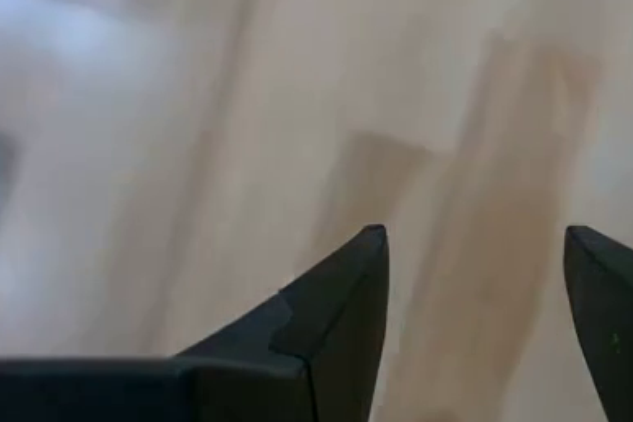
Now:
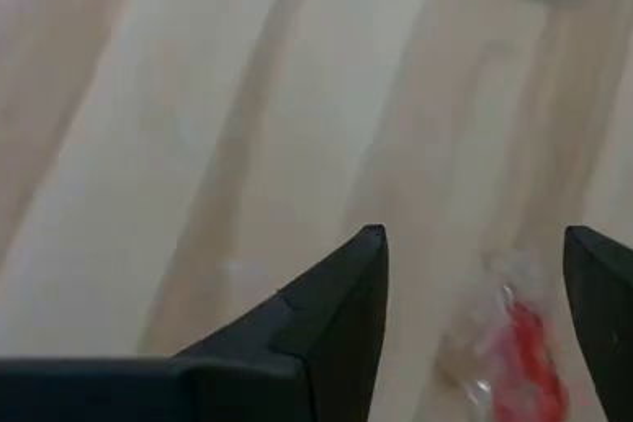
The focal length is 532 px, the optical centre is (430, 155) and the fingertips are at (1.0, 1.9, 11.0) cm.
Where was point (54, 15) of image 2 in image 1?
[513, 200]
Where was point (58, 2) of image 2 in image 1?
[514, 184]
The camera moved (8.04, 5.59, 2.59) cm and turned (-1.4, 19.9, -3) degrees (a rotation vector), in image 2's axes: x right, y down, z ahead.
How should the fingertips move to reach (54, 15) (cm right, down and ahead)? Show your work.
Same point in image 1: (513, 200)
Lens distortion: small
With the camera's turn undone = (513, 200) rotated by (1.4, -19.9, 3) degrees = (324, 186)
Parallax in x = 324 - 54 = 270 px
Pixels from centre = 324 - 430 = -106 px
Depth = (focal length × move right - pixels from centre × move ahead) / parallax = (532 × 8.04 - (-106) × 2.59) / 270 = (4277.28 - (-274.54)) / 270 = 4551.82 / 270 = 16.9 cm
Right of the camera ≈ -12.1 cm
Down from the camera ≈ -4.5 cm
From the fingertips = (right, down, depth) - fingertips = (-12.1, -4.5, 16.9) - (1.0, 1.9, 11.0) = (-13.1, -6.4, 5.9) cm
Would the fingertips close on that exact spot? no
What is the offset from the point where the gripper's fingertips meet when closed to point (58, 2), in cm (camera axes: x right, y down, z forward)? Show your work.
Same point in image 1: (514, 184)
Lens distortion: small
With the camera's turn undone = (514, 184) rotated by (1.4, -19.9, 3) degrees = (326, 170)
Parallax in x = 326 - 58 = 268 px
Pixels from centre = 326 - 430 = -104 px
Depth = (focal length × move right - pixels from centre × move ahead) / parallax = (532 × 8.04 - (-104) × 2.59) / 268 = (4277.28 - (-269.36)) / 268 = 4546.64 / 268 = 17.0 cm
Right of the camera ≈ -12.1 cm
Down from the camera ≈ -5.0 cm
From the fingertips = (right, down, depth) - fingertips = (-12.1, -5.0, 17.0) - (1.0, 1.9, 11.0) = (-13.1, -6.9, 6.0) cm
Would the fingertips close on that exact spot? no
